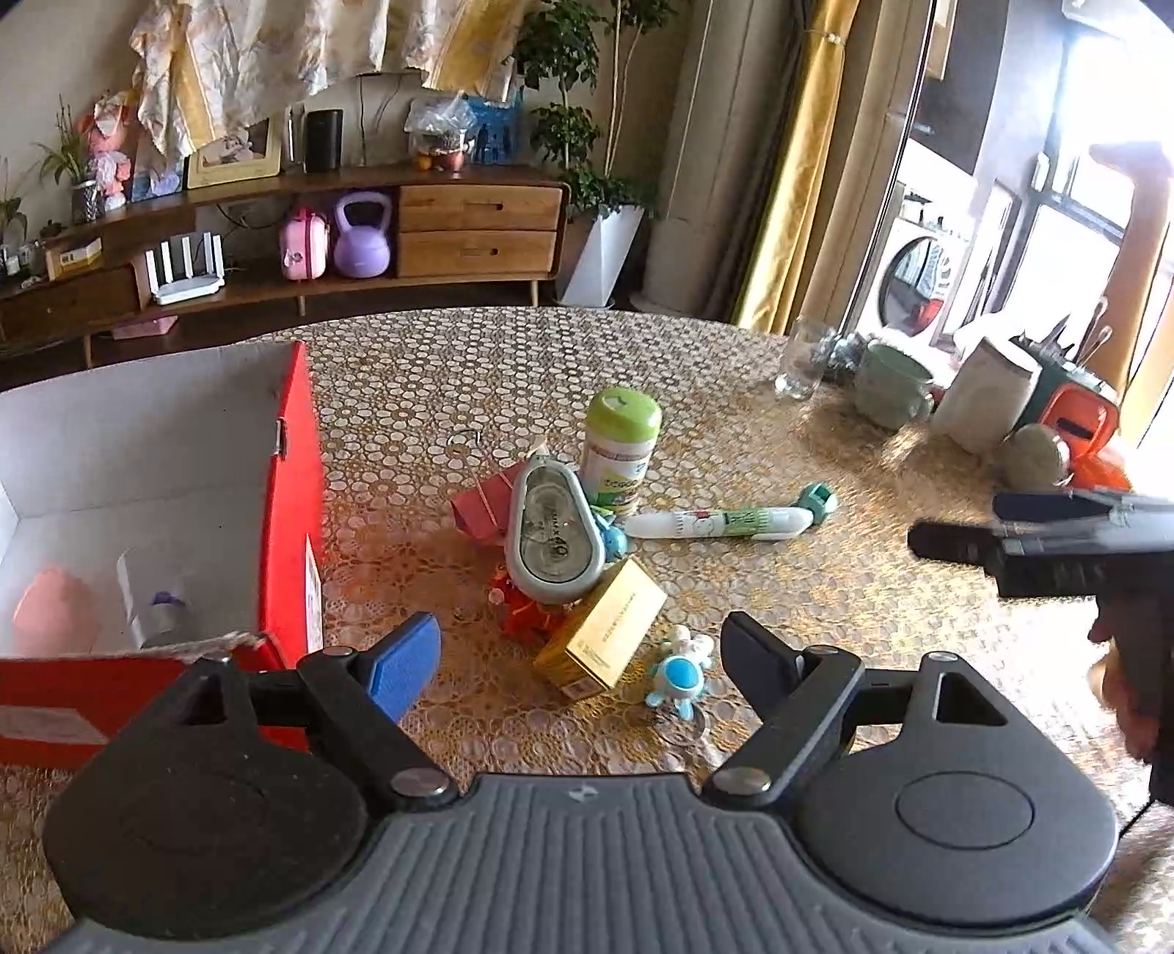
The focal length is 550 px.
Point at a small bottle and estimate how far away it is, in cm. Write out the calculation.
Location: (621, 415)
Edge pixels: (585, 439), (649, 459)
Size in the image = √((649 − 585)² + (459 − 439)²) = 67 px
Physical size ≈ 4.0 cm
Distance = focal length × physical size / size in the image = 550 × 4.0 / 67 = 32.8 cm
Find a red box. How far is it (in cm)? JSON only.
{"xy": [189, 459], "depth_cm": 28.6}
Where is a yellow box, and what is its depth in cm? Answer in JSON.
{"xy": [593, 647], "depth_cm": 24.0}
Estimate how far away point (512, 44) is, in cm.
124.0
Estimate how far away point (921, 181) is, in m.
1.49
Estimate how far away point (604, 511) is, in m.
0.34
